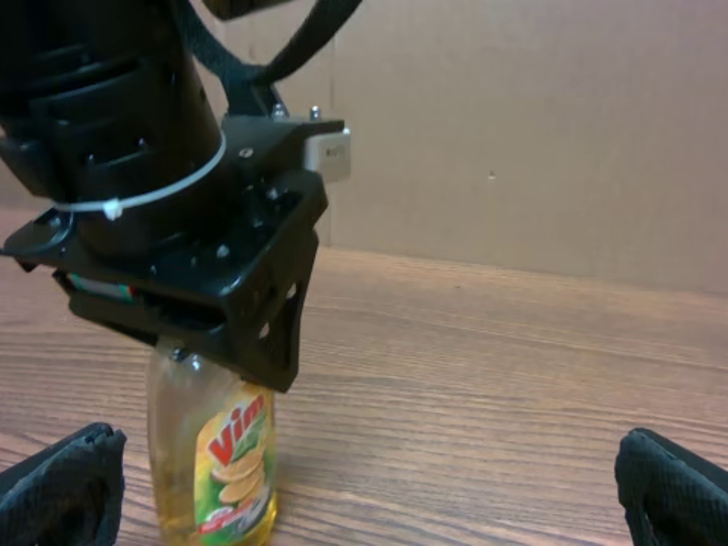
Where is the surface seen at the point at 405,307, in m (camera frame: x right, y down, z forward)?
(0.045, 0.036, 0.520)

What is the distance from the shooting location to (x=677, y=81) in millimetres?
493

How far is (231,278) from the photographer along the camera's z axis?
0.149 metres

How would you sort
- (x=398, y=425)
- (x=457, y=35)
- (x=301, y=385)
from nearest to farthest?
1. (x=398, y=425)
2. (x=301, y=385)
3. (x=457, y=35)

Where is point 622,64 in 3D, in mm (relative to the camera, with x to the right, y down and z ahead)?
(270, -217, 498)

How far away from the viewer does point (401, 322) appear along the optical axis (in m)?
0.491

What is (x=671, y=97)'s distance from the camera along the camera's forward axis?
1.639 ft

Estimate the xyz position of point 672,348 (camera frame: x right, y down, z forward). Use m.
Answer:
(0.302, 0.073, 0.467)

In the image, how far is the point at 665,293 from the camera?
57.4 cm

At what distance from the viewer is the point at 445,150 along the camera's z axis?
57.5 centimetres

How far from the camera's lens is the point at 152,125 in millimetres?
138

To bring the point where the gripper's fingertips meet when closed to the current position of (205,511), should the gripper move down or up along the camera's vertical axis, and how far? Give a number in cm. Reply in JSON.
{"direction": "down", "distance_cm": 7.1}

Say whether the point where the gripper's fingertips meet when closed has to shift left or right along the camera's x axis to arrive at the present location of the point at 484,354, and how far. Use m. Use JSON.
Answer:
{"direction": "right", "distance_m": 0.108}

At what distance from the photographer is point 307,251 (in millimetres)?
190

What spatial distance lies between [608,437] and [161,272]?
1.114 feet

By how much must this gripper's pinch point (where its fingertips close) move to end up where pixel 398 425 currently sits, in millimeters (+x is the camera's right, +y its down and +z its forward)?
(22, 78, 267)

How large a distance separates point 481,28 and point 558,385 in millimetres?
374

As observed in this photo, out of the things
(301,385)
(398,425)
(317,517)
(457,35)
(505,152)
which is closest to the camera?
(317,517)

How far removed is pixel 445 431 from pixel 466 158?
0.336m

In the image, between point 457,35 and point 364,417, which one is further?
point 457,35

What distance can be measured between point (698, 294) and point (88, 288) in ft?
2.097

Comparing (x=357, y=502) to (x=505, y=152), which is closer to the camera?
(x=357, y=502)

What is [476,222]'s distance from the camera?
60.1cm

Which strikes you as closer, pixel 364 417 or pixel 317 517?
pixel 317 517

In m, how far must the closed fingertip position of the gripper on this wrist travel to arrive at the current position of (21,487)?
0.057

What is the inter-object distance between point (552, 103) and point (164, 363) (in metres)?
0.487

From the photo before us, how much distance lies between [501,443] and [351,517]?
0.401 feet
